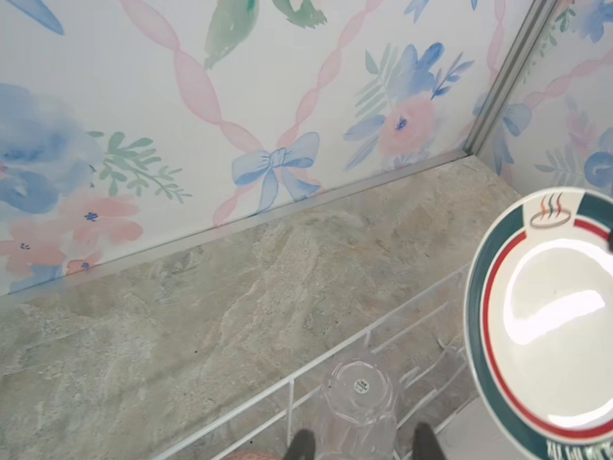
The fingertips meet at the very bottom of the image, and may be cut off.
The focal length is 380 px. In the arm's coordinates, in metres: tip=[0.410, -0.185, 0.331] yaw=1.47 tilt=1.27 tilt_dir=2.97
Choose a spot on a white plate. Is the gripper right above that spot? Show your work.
White plate: at (580, 341)
Going straight down, the gripper lands: below the picture
Gap right in the picture ≈ 0.193 m
Gap up in the picture ≈ 0.111 m
Picture right, in the arm's axes = (cos(yaw), sin(yaw)) = (cos(1.47), sin(1.47)) = (0.101, 0.995)
Picture up, in the arm's axes = (-sin(yaw), cos(yaw)) = (-0.995, 0.101)
Move = gap right × picture right + gap up × picture up = 0.193 × (0.101, 0.995) + 0.111 × (-0.995, 0.101) = (-0.091, 0.203) m
Target = tip + move = (0.410, -0.185) + (-0.091, 0.203) = (0.319, 0.018) m
Distance to move = √((-0.091)² + 0.203²) = 0.222 m
Lined up (within 0.02 m)? 0.222 ≥ 0.02, so no
